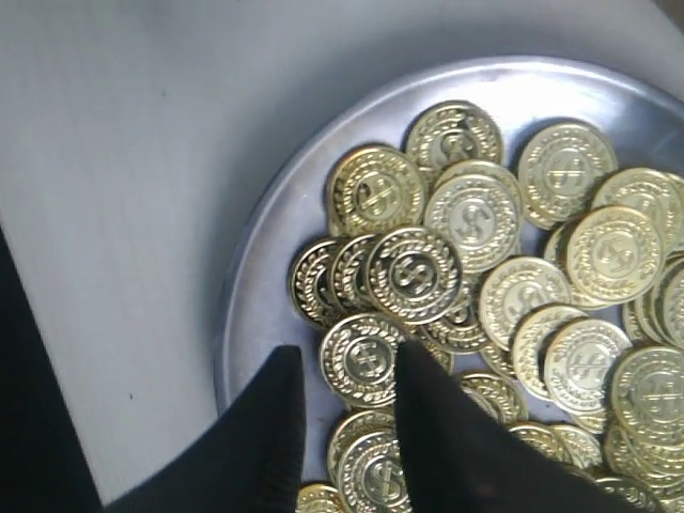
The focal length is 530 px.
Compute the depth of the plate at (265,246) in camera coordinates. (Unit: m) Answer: Around 0.180 metres.
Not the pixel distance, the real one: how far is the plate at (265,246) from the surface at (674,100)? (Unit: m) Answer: About 0.147 metres, straight-line.
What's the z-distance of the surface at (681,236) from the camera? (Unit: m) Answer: The surface at (681,236) sits about 0.187 metres away.
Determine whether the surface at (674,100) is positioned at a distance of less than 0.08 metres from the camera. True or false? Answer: false
